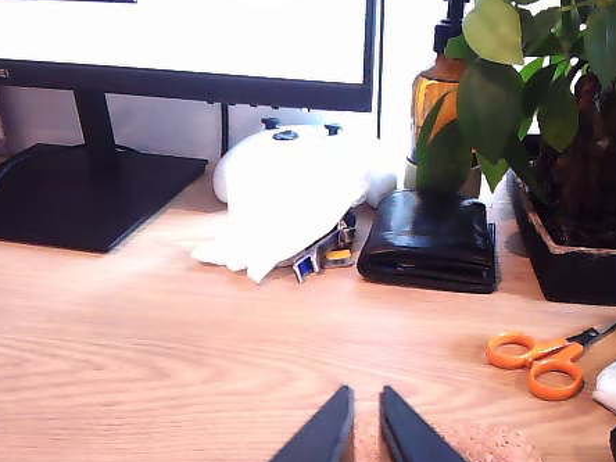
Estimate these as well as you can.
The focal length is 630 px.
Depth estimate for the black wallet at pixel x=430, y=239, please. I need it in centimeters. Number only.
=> 43
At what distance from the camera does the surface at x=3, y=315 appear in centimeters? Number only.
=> 41
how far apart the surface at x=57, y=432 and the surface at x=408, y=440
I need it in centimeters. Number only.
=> 27
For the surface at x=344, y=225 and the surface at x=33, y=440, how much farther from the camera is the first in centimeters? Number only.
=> 15
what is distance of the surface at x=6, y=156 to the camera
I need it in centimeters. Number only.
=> 67
